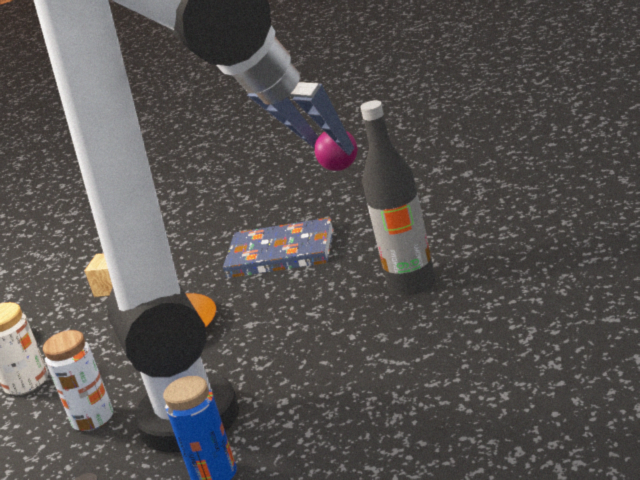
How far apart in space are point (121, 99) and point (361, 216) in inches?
29.39

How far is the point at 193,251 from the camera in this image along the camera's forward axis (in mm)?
2185

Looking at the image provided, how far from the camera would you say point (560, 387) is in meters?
1.600

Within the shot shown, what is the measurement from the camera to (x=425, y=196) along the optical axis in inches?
85.17

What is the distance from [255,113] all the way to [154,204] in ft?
3.820

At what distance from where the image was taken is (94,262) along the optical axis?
211.5 centimetres

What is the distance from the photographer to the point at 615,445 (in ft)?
4.844

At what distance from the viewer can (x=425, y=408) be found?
1627 mm

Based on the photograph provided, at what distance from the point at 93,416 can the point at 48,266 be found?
23.00 inches

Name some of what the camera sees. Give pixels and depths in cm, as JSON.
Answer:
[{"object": "ball", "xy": [333, 153], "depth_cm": 162.3}, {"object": "bottle", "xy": [395, 210], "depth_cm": 181.8}]

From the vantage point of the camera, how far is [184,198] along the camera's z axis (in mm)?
2393

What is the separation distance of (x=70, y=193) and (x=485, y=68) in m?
0.904

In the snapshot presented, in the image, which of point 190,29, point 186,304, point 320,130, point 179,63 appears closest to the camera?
point 190,29

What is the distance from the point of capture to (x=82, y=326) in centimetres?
203.9

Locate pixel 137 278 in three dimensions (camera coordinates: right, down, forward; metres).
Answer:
(-0.231, 0.049, 1.574)

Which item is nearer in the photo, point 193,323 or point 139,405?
point 193,323

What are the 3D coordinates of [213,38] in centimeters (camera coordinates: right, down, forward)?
(-12.4, -23.4, 144.1)

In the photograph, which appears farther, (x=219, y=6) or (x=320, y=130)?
(x=320, y=130)
